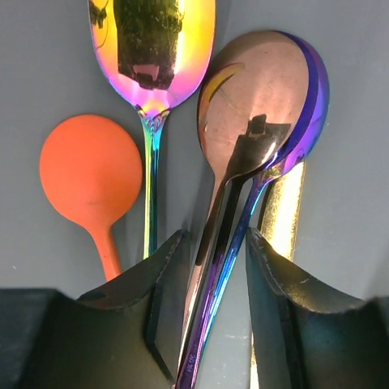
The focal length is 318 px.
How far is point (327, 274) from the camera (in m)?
0.163
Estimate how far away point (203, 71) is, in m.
0.109
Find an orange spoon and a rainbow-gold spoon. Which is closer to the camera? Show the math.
Orange spoon: at (90, 170), depth ≈ 12.3 cm
Rainbow-gold spoon: at (153, 48), depth ≈ 10.2 cm
Compare the depths: 10.2 < 12.3
Answer: rainbow-gold spoon
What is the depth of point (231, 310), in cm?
16.8
